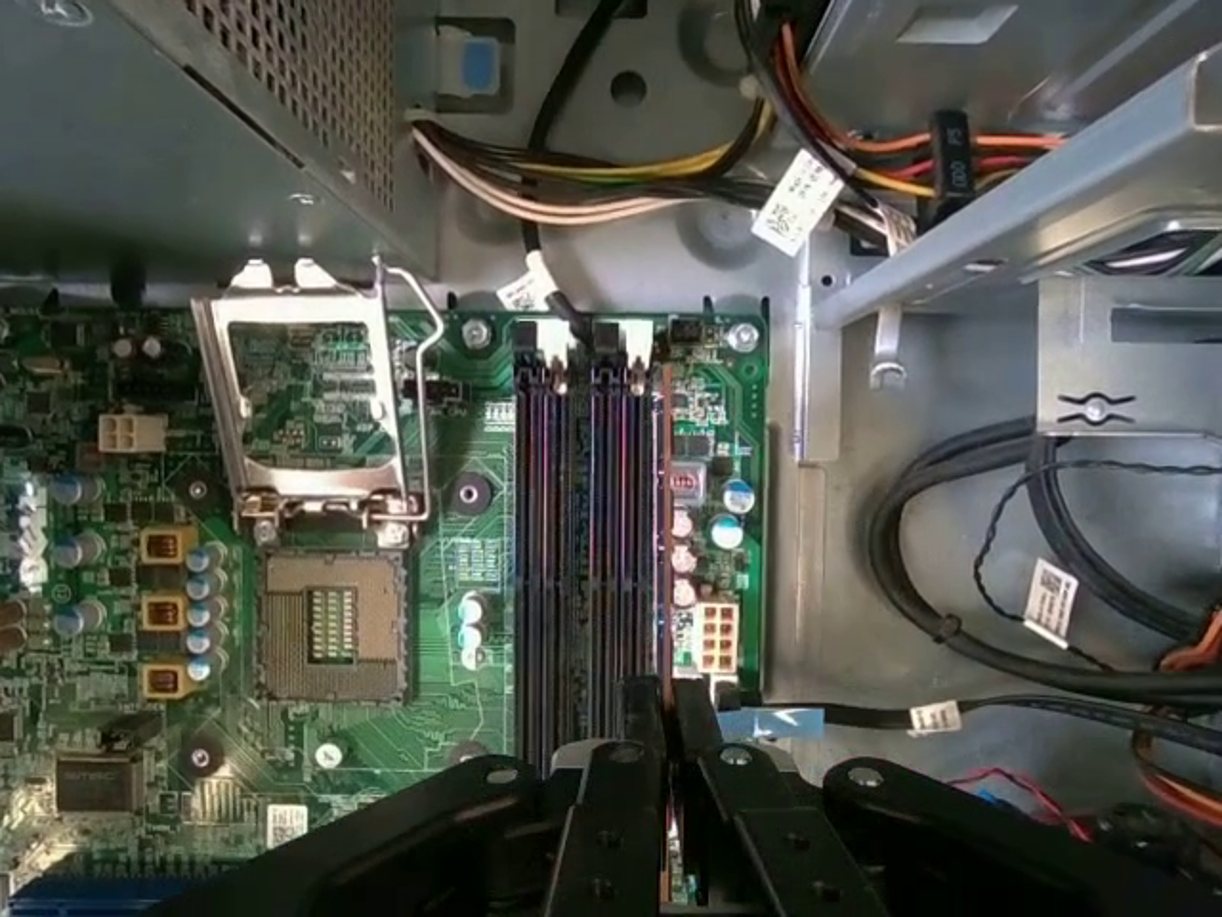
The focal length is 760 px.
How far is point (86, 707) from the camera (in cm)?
20.8
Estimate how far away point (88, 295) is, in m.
0.211
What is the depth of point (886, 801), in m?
0.099
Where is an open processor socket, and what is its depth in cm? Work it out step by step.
Pixel: (335, 619)
Edges: (333, 554), (333, 700)
Size in pixels = 700 − 554 = 146 px
Real size ≈ 4.0 cm
Depth = focal length × real size / size in pixels = 760 × 4.0 / 146 = 20.8 cm
